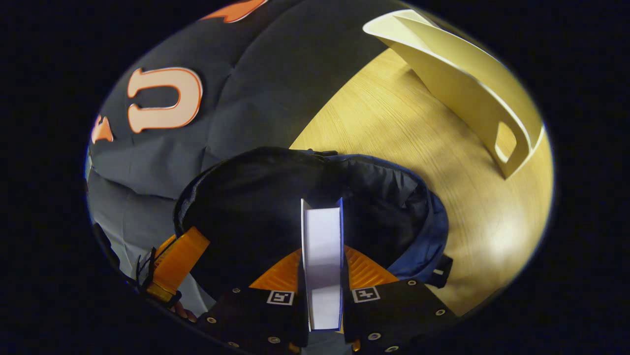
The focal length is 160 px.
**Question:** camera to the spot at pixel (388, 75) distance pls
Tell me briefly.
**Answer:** 0.267 m from the camera.

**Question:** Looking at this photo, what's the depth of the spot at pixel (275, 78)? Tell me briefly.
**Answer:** Depth: 0.337 m.

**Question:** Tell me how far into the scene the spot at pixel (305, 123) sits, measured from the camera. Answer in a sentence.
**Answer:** Its depth is about 0.505 m.

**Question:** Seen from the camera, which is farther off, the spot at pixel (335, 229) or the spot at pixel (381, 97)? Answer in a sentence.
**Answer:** The spot at pixel (381, 97), it's more distant.

